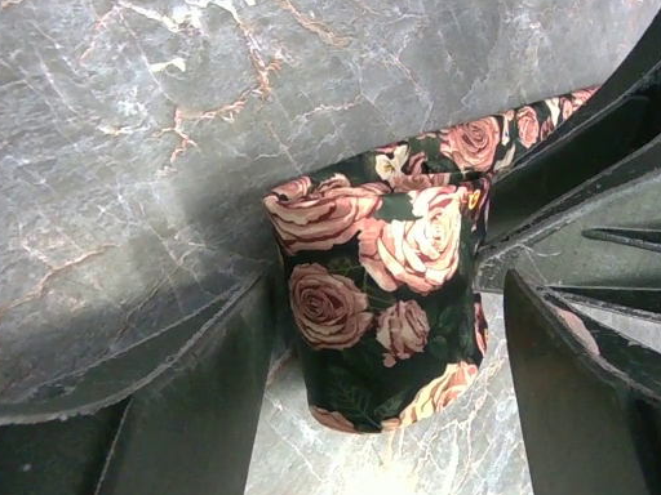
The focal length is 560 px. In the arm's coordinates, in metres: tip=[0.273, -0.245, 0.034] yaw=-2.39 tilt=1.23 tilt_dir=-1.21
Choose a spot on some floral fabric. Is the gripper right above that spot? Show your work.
Floral fabric: at (378, 219)
Going straight down, the gripper lands at: (319, 288)
Gap right in the picture ≈ -0.022 m, after correcting for the viewing angle (in raw pixels, the point is right of the landing spot)
Gap up in the picture ≈ 0.012 m
Picture right, in the arm's axes = (cos(yaw), sin(yaw)) = (cos(-2.39), sin(-2.39)) = (-0.731, -0.683)
Picture up, in the arm's axes = (-sin(yaw), cos(yaw)) = (0.683, -0.731)
Move = gap right × picture right + gap up × picture up = -0.022 × (-0.731, -0.683) + 0.012 × (0.683, -0.731) = (0.024, 0.006) m
Goal = tip + move = (0.273, -0.245) + (0.024, 0.006) = (0.297, -0.239) m
Distance to move = √(0.024² + 0.006²) = 0.025 m
Lined up (within 0.02 m)? 0.025 ≥ 0.02, so no
